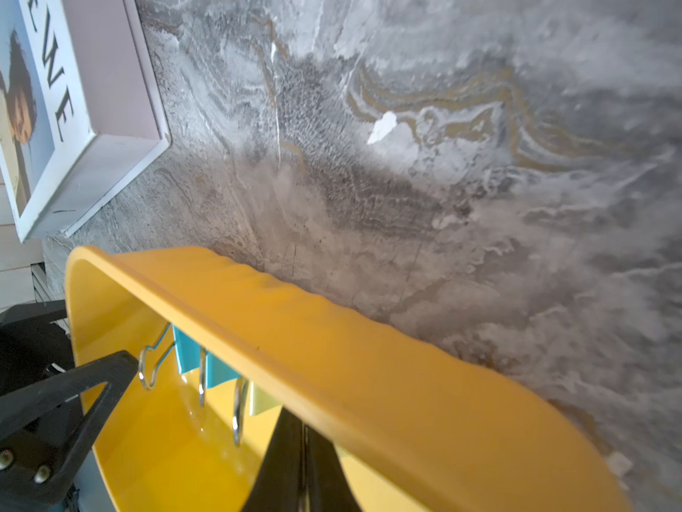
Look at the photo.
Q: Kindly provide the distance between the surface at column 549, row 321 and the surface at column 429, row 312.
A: 0.034 m
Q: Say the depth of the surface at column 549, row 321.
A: 0.095 m
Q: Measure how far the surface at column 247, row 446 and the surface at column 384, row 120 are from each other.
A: 0.195 m
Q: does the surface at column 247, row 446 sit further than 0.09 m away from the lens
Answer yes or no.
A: yes
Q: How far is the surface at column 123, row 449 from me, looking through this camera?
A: 0.171 m
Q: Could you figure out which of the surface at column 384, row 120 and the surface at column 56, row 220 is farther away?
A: the surface at column 56, row 220
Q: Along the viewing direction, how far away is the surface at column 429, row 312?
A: 0.111 m
